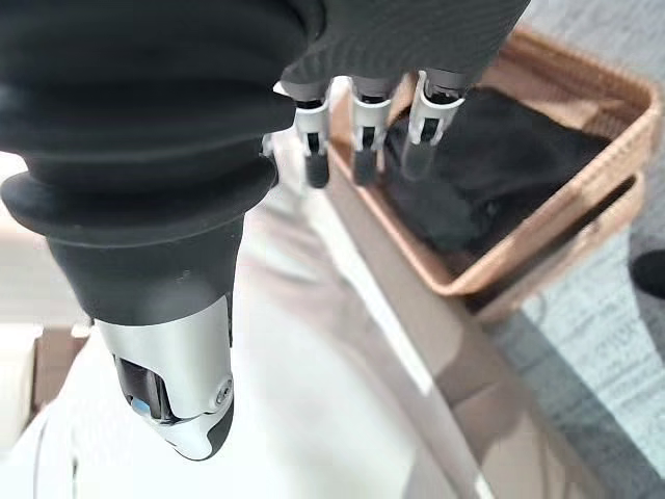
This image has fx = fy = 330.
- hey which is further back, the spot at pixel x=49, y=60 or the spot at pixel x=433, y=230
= spot at pixel x=433, y=230
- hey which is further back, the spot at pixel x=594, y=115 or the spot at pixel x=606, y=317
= spot at pixel x=606, y=317
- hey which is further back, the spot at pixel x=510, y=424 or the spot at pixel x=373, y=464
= spot at pixel x=510, y=424
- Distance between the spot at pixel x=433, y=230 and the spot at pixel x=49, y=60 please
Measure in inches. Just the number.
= 19.2
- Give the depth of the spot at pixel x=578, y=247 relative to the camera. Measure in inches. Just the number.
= 18.8
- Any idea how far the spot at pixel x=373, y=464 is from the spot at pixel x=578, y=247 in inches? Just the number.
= 16.6
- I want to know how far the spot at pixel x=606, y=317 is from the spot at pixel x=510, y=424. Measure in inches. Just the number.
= 11.1
